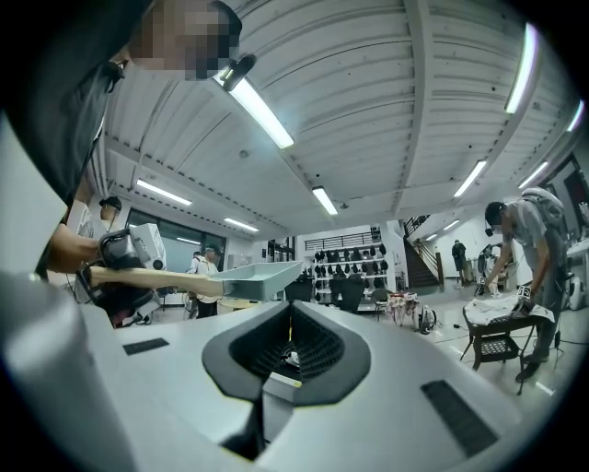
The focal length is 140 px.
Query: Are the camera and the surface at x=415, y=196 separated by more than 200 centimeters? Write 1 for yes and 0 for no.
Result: 1
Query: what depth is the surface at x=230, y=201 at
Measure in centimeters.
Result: 313.3 centimeters.
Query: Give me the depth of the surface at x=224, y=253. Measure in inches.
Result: 188.6 inches.
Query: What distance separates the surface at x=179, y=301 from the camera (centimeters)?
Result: 299.5 centimeters.
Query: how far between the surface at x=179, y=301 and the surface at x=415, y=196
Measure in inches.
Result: 268.9 inches.
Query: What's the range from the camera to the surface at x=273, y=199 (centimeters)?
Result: 318.3 centimeters.
